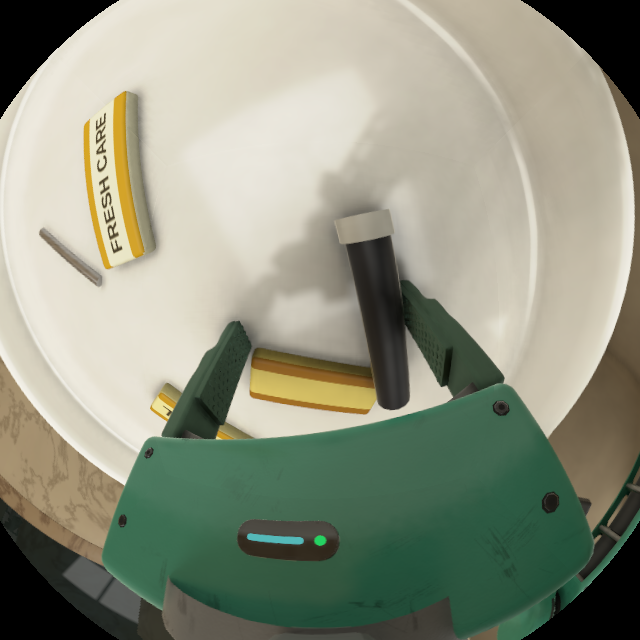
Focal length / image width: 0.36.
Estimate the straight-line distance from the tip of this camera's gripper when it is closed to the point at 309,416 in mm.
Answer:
104

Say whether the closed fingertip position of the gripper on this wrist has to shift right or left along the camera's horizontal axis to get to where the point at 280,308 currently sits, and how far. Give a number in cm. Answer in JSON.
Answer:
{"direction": "left", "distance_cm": 2.3}

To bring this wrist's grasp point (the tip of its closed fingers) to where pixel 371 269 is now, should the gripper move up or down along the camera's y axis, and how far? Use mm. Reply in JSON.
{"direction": "up", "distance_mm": 20}

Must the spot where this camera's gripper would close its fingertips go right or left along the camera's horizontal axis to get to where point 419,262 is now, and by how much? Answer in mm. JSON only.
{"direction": "right", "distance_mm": 61}

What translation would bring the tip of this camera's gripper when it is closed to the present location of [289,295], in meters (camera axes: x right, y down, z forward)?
(-0.017, -0.011, -0.010)

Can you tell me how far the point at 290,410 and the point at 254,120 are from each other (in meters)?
0.214

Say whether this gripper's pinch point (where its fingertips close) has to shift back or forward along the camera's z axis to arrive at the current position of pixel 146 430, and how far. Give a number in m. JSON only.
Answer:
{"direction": "forward", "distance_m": 0.087}

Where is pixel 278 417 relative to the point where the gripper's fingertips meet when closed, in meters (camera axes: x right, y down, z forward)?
(-0.037, 0.094, 0.050)

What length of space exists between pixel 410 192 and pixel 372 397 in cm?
14.4

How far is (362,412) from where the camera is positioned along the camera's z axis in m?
0.175

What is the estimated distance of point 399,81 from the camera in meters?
0.070

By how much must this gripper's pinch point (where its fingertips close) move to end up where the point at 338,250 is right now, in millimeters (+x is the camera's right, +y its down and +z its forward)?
(12, -35, -24)

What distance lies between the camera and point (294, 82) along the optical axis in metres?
0.072

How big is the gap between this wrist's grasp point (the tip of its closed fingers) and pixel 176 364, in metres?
0.129

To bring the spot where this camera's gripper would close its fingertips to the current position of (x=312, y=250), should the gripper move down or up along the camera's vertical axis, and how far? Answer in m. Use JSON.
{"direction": "up", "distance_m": 0.035}

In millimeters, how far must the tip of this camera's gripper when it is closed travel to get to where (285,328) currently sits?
23

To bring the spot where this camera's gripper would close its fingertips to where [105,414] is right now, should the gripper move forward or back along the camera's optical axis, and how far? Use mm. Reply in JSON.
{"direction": "forward", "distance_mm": 83}

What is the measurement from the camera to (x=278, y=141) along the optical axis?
0.091m

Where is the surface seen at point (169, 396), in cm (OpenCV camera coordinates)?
(-13.8, 7.0, 17.0)

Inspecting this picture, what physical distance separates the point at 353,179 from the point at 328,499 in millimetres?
128
